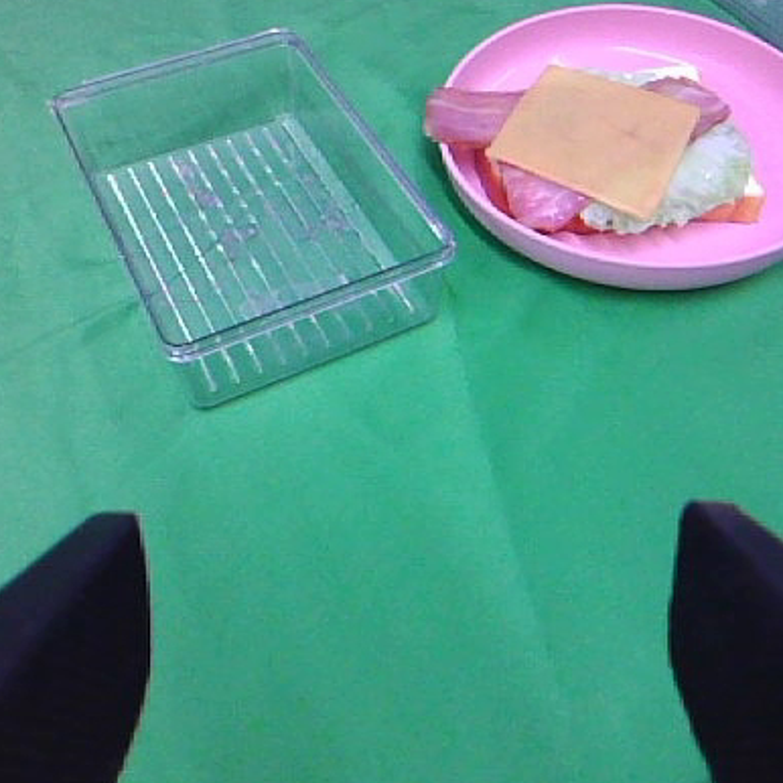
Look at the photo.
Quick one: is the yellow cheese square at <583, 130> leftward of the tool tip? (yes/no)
No

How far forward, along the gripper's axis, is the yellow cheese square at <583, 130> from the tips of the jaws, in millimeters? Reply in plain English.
Measured along the approach axis, the fingertips are short of the yellow cheese square at <583, 130> by 392 millimeters.

